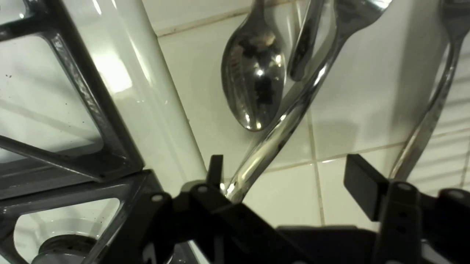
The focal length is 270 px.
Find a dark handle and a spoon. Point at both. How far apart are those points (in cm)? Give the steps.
Dark handle: pixel (304, 44), depth ~ 15.5 cm
Spoon: pixel (253, 80), depth ~ 14.3 cm
Gap across the image ~ 3.8 cm
Depth gap = 15.5 - 14.3 = 1.2 cm
Total distance = sqrt(gap across the image**2 + depth gap**2) = sqrt(3.8**2 + 1.2**2) = 4.0 cm
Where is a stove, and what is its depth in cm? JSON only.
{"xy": [161, 132], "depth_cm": 19.0}
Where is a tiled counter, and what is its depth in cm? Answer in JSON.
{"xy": [360, 95], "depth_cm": 17.3}
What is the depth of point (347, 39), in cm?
15.4
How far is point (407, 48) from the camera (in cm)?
15.8
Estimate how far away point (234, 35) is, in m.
0.143
